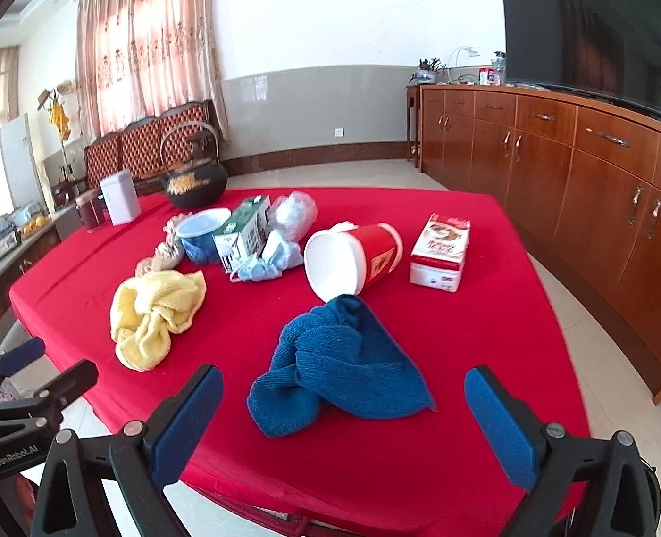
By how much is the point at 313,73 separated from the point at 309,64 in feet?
0.323

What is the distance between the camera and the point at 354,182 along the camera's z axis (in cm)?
209.5

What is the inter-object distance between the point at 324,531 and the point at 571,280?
1.181m

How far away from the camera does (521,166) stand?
107.5 cm

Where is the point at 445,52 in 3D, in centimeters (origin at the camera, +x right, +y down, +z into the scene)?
(101.3, -200.0, 194.8)

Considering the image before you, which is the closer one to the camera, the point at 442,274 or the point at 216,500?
the point at 442,274

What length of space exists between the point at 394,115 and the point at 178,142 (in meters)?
2.034

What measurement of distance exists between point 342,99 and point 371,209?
239.6 centimetres

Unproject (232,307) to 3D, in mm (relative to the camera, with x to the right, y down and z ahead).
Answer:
(-102, 39, 287)

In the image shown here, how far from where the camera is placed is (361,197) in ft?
1.687

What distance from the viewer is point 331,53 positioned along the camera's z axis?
6.859ft

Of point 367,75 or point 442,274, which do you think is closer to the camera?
point 442,274

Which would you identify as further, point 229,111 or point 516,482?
point 229,111

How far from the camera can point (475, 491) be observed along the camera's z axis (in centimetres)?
11.7

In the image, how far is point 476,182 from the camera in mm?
1490

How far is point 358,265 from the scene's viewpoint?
0.239m

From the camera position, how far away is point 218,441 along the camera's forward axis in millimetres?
164

